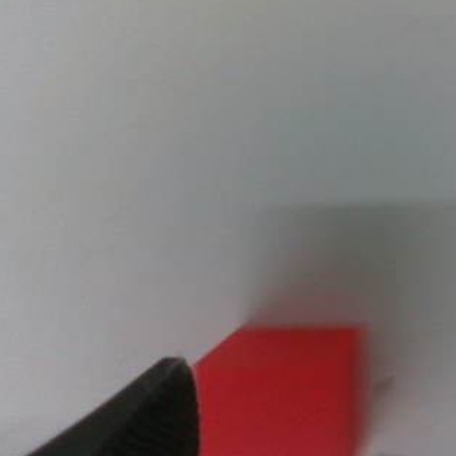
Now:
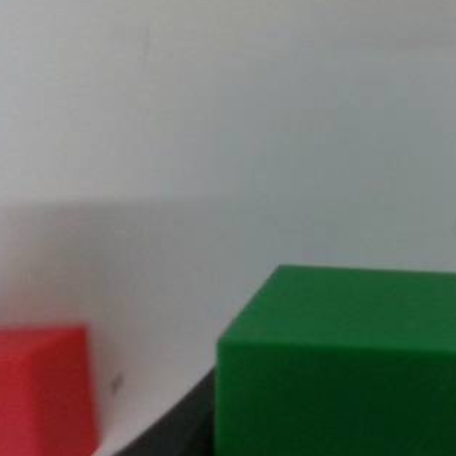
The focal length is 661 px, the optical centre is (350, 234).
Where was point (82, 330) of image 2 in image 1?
[357, 332]
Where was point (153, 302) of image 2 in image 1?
[425, 308]
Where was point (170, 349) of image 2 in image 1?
[441, 354]
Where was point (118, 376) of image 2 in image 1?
[388, 378]
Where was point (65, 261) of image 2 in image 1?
[341, 265]
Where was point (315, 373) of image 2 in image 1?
moved
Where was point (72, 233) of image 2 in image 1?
[349, 239]
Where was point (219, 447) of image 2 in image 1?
on the gripper
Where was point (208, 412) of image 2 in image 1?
on the gripper
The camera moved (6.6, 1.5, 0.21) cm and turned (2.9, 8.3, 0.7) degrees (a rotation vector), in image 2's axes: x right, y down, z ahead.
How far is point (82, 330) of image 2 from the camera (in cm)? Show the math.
Same point in image 1: (357, 332)
Lens distortion: small
Without the rotation = (357, 332) rotated by (-2.9, -8.3, -0.7) degrees = (262, 368)
Parallax in x = 262 - 82 = 180 px
Pixels from centre = 262 - 350 = -88 px
Depth = (focal length * move right - pixels from centre * move ahead) / parallax = (661 * 6.6 - (-88) * 0.21) / 180 = (4362.6 - (-18.48)) / 180 = 4381.08 / 180 = 24.3 cm
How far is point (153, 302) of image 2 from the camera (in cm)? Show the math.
Same point in image 1: (425, 308)
Lens distortion: small
Without the rotation = (425, 308) rotated by (-2.9, -8.3, -0.7) degrees = (330, 341)
Parallax in x = 330 - 153 = 177 px
Pixels from centre = 330 - 350 = -20 px
Depth = (focal length * move right - pixels from centre * move ahead) / parallax = (661 * 6.6 - (-20) * 0.21) / 177 = (4362.6 - (-4.2)) / 177 = 4366.8 / 177 = 24.7 cm
